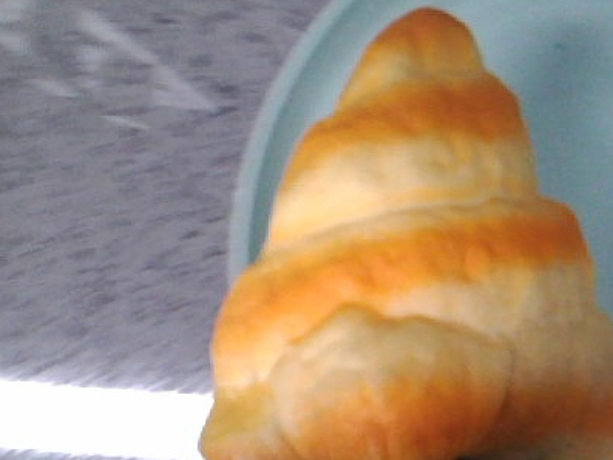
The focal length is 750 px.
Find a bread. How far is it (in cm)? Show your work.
Position in the image: (414, 324)
Edges: (206, 457), (592, 264)
Size in pixels = sqrt((592 - 206)**2 + (457 - 264)**2) = 432 px
Real size ~ 6.7 cm
Distance from the camera = focal length * real size / size in pixels = 750 * 6.7 / 432 = 11.6 cm
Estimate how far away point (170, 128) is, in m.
0.22
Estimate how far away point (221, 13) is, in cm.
21.6
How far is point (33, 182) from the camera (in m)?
0.22
